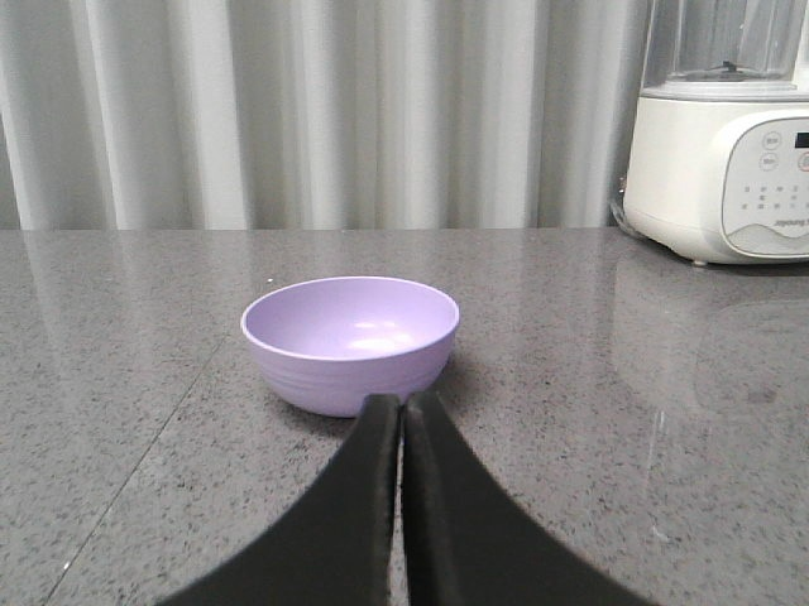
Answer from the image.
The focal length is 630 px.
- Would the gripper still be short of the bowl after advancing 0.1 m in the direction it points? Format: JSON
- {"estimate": true}
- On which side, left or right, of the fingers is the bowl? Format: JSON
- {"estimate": "left"}
